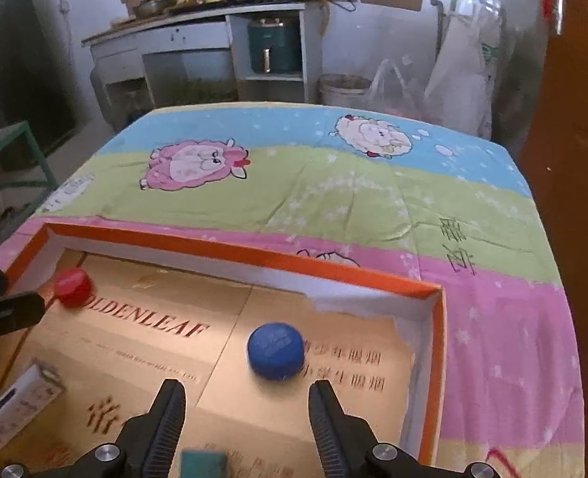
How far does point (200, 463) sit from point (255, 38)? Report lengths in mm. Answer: 1641 mm
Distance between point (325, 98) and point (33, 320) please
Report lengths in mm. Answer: 1615 mm
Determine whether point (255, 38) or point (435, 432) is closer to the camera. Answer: Point (435, 432)
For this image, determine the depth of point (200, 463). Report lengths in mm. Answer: 117 mm
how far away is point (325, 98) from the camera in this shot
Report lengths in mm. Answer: 1542 mm
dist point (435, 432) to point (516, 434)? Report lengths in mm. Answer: 78 mm
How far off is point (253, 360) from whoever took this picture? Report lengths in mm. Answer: 160 mm
